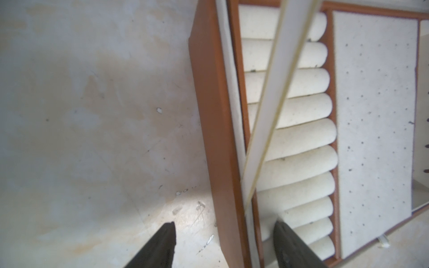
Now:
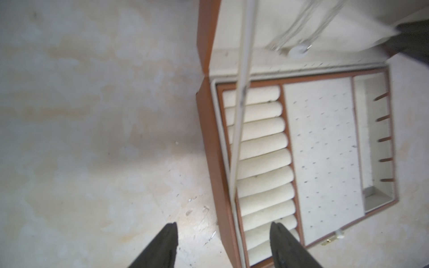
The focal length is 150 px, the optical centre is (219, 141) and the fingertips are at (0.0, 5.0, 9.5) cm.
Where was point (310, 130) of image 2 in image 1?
[361, 93]
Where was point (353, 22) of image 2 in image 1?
out of view
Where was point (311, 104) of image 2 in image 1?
[367, 53]
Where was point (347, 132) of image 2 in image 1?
[405, 102]
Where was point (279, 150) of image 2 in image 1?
[319, 119]
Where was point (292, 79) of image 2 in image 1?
[346, 5]
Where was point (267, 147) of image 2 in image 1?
[303, 114]
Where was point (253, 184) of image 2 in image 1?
[280, 171]
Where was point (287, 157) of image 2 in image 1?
[331, 131]
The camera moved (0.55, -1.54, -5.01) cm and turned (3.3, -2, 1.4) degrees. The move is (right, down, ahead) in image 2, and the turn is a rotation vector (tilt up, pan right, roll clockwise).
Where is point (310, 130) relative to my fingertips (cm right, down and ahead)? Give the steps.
Match in image 1: (361, 93)
Lens distortion: small
Corrected for the turn = (361, 93) rotated by (-3.3, 2, -1.4) degrees = (367, 97)
Disparity in x = 367 - 310 = 57 px
Pixels from centre = 367 - 219 = 148 px
Depth = (focal length × move right - pixels from centre × move ahead) / disparity = (150 × 0.55 - 148 × (-5.01)) / 57 = (82.5 - (-741.48)) / 57 = 823.98 / 57 = 14.5 cm
Right of the camera = (x - centre x) × depth / focal length = (310 - 219) × 14.5 / 150 = 8.8 cm
Down from the camera = (y - centre y) × depth / focal length = (130 - 141) × 14.5 / 150 = -1.1 cm
From the fingertips = (right, down, depth) - fingertips = (8.8, -1.1, 14.5) - (0.0, 5.0, 9.5) = (8.8, -6.1, 5.0) cm
Between the fingers? no
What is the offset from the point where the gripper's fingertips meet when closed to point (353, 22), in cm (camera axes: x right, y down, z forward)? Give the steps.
Match in image 1: out of view, so can't triangulate
Depth ≈ 11.5 cm
Right of the camera ≈ 10.2 cm
Down from the camera ≈ -8.5 cm
From the fingertips = (right, down, depth) - fingertips = (10.2, -8.5, 11.5) - (0.0, 5.0, 9.5) = (10.2, -13.5, 2.0) cm
Between the fingers? no
